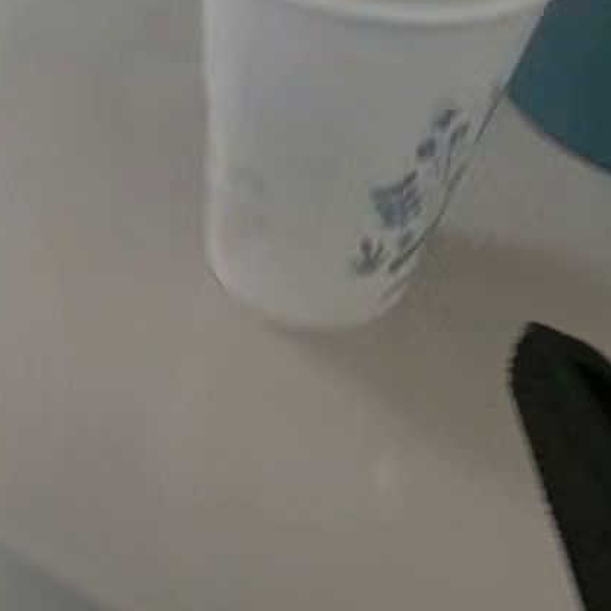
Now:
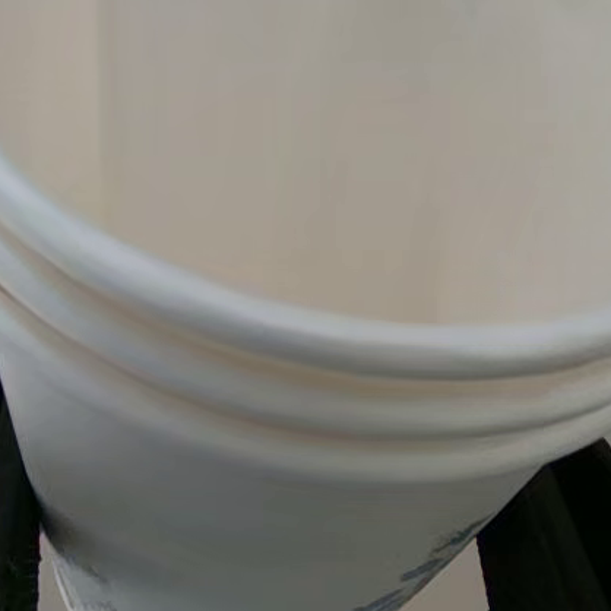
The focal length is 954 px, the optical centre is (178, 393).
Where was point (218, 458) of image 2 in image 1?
moved
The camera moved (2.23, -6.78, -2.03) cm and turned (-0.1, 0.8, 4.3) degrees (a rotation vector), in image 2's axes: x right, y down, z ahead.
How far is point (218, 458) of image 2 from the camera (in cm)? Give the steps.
In image 1: it moved, so can't triangulate
Depth by eye ≈ 7.5 cm
